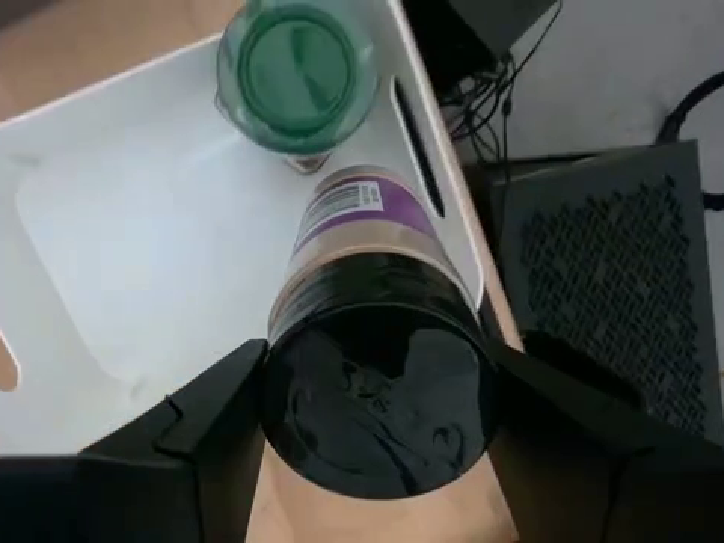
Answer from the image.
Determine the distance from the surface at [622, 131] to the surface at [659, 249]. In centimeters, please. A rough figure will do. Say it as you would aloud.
Sixty-nine centimetres.
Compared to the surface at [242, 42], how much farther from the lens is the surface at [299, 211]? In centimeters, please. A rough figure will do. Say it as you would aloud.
Eleven centimetres.
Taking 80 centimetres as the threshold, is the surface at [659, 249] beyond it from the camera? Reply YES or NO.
NO.
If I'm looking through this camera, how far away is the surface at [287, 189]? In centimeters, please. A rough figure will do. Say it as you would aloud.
Twenty-four centimetres.
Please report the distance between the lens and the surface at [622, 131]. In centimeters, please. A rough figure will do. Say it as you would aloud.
One hundred sixteen centimetres.
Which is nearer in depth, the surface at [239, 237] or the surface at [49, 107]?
The surface at [49, 107].
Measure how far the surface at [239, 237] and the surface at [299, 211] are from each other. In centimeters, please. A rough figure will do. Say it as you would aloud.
Three centimetres.
